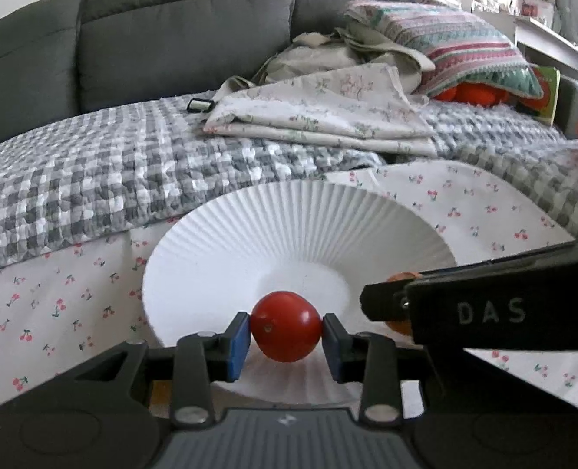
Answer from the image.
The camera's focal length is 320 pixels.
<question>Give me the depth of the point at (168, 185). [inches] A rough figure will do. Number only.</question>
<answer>13</answer>
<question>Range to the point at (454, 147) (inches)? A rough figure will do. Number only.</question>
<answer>16</answer>
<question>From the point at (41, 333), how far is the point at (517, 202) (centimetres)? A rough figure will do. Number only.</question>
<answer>48</answer>
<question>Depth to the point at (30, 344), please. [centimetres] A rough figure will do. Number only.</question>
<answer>19</answer>
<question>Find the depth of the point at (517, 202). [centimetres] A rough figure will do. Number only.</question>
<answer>29</answer>
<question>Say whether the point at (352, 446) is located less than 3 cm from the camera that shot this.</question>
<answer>No</answer>
